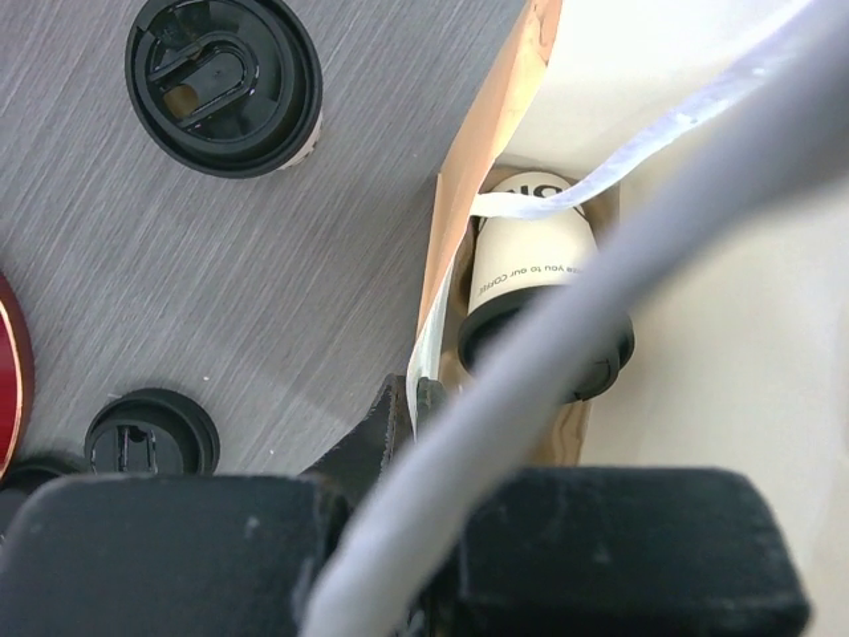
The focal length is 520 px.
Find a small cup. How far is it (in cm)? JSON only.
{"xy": [222, 72], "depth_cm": 23.1}
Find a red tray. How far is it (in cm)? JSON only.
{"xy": [16, 352], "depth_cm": 34.0}
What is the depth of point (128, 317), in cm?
36.6
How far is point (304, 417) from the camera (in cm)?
38.8
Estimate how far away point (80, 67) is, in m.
0.334
